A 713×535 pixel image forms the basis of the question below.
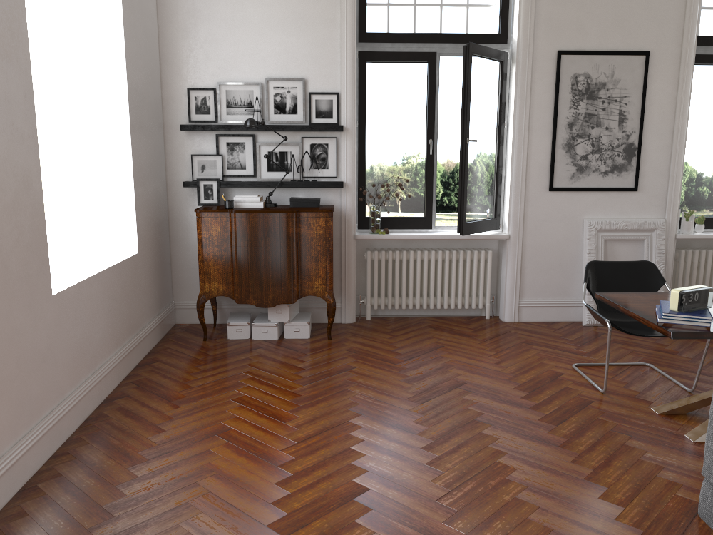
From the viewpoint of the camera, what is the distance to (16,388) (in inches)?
126

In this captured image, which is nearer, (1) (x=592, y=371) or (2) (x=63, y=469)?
(2) (x=63, y=469)

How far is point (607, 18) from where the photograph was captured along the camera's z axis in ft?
19.8

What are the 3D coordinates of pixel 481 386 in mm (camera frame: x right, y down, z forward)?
(927, 880, 4664)

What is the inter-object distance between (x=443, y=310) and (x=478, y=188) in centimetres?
141

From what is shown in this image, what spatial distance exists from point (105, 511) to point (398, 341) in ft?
10.7

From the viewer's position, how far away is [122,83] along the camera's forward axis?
501cm

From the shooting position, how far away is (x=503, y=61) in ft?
20.5

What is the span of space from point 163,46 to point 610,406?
491 centimetres

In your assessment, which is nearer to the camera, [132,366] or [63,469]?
[63,469]

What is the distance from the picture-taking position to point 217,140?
6061 millimetres

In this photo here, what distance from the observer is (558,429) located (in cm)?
393

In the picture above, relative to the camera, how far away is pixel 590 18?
19.8 ft

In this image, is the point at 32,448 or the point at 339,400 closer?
the point at 32,448

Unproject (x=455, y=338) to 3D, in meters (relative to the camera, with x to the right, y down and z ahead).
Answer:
(0.92, 0.66, 5.90)

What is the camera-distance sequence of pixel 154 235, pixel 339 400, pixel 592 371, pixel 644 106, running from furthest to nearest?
pixel 644 106, pixel 154 235, pixel 592 371, pixel 339 400

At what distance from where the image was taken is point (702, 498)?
2941 millimetres

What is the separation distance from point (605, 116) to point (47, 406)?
5414mm

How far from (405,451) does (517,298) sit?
3.23 metres

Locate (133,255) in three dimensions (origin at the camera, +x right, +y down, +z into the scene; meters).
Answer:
(-1.81, -0.10, 5.13)

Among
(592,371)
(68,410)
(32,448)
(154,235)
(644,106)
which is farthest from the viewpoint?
(644,106)

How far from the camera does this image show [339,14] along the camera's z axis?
19.5 ft

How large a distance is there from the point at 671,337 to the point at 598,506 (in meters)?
0.99
